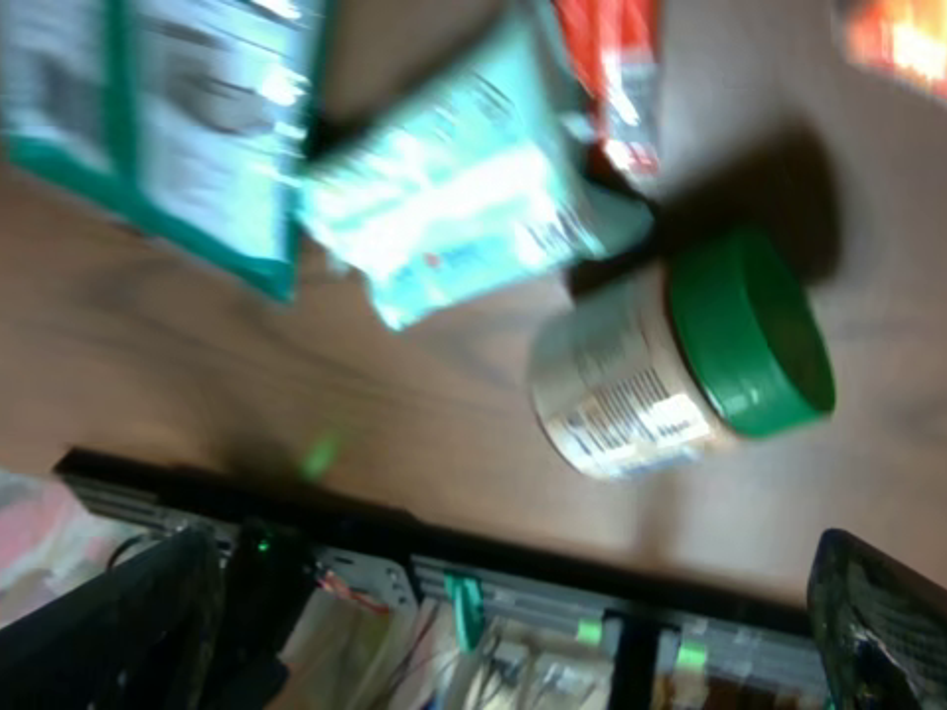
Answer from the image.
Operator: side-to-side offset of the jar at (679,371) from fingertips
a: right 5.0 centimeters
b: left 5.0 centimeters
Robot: a
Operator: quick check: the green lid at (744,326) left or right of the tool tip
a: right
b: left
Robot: a
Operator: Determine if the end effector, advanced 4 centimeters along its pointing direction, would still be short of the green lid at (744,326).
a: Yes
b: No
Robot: a
